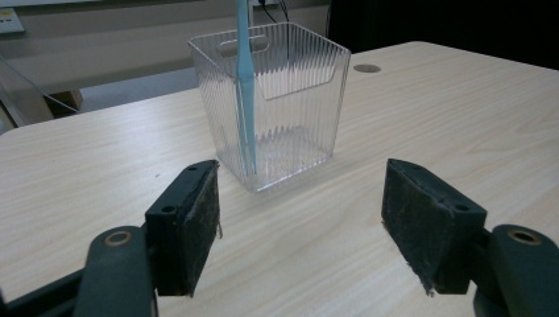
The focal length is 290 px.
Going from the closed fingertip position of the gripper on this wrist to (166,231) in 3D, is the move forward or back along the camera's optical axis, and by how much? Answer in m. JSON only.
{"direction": "back", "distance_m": 0.046}

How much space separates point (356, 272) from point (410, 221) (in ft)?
0.390

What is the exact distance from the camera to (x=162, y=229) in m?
0.068

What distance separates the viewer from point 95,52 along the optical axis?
52.15 inches

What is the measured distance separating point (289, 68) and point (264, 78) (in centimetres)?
3.0

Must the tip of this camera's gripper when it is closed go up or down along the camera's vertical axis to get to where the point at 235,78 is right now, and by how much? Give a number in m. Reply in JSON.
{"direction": "up", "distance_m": 0.061}

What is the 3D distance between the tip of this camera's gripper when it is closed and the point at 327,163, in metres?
0.177

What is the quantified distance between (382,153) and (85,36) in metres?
1.481

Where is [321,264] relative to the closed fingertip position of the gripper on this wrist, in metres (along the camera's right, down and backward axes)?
(0.018, 0.064, -0.079)

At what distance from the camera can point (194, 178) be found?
0.086m

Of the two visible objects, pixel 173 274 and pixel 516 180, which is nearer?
pixel 173 274

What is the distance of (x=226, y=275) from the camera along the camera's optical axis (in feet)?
0.611

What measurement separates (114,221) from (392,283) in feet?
0.686

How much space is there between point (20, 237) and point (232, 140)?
0.567 ft

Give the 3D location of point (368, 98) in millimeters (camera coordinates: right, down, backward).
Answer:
(130, -88, -417)

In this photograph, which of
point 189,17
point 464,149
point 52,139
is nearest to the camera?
point 464,149

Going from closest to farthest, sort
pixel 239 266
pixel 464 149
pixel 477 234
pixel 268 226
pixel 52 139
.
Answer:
pixel 477 234, pixel 239 266, pixel 268 226, pixel 464 149, pixel 52 139

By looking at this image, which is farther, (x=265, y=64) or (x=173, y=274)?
(x=265, y=64)

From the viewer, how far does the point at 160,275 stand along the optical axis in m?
0.072

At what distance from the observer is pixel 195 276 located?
0.078 meters

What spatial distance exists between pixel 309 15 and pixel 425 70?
148.3 cm

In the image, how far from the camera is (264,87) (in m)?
0.302

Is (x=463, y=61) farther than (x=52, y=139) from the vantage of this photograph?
Yes

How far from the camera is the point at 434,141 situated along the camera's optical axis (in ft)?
1.041

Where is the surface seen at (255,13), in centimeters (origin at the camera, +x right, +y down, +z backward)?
(-13.7, -81.3, -160.1)

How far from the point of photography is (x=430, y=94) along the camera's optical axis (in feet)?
1.401

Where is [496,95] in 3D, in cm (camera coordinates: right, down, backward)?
(32.2, -9.3, -42.1)
